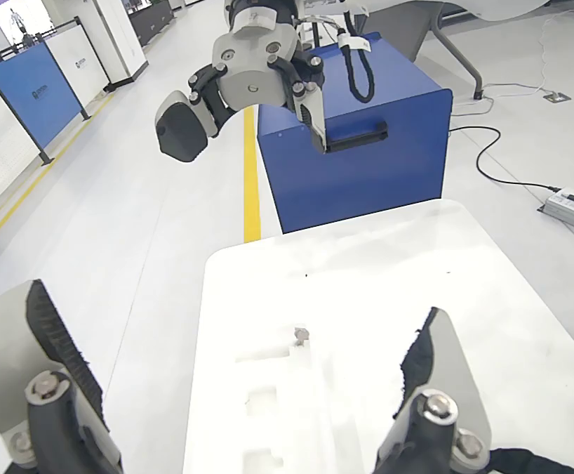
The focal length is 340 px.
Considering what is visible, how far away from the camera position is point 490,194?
1.76 meters

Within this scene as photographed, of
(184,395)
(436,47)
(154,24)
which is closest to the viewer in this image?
(184,395)

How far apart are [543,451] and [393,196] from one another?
60.8 centimetres

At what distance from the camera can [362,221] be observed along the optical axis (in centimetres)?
82.3

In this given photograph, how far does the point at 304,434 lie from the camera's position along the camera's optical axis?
0.43 metres

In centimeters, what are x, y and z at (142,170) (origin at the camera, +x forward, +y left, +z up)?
(291.4, 126.2, 58.3)

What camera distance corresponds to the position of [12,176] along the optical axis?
3.27m

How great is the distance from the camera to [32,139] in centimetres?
370.2

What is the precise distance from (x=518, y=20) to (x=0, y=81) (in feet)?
17.60

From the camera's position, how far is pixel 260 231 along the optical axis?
6.164ft

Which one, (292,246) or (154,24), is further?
(154,24)

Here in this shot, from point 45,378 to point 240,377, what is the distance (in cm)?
48.9

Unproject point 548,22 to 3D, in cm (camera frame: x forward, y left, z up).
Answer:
(349.8, -244.4, 200.8)

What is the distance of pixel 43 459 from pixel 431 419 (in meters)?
0.09

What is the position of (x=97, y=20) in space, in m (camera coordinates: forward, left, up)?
(5.164, 2.868, 3.326)

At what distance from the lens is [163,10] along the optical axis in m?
6.72

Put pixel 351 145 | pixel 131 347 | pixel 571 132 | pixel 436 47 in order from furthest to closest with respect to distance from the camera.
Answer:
pixel 436 47
pixel 571 132
pixel 131 347
pixel 351 145

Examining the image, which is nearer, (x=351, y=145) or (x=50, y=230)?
(x=351, y=145)

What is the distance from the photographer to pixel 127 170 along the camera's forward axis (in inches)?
117.81

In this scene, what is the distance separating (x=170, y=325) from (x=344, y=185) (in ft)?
3.47

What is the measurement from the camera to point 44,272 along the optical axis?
2.05m

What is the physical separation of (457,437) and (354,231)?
0.73 metres

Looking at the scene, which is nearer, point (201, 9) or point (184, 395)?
point (184, 395)
